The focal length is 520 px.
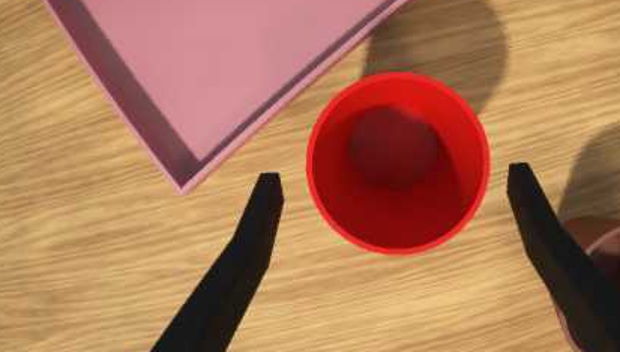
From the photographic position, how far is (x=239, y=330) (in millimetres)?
357

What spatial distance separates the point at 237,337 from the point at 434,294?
14.0 cm

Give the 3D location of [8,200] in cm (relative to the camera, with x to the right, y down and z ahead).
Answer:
(-24.1, 2.5, 37.1)

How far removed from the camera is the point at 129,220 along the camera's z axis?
35.7 centimetres

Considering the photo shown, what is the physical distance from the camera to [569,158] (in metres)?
0.311

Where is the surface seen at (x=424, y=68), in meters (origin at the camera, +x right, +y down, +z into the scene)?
(0.071, -0.067, 0.315)

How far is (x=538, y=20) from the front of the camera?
30.1 cm

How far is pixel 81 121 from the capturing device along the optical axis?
35.2 cm

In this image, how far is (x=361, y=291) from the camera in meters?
0.341

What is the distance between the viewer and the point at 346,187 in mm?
289

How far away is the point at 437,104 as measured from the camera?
260mm
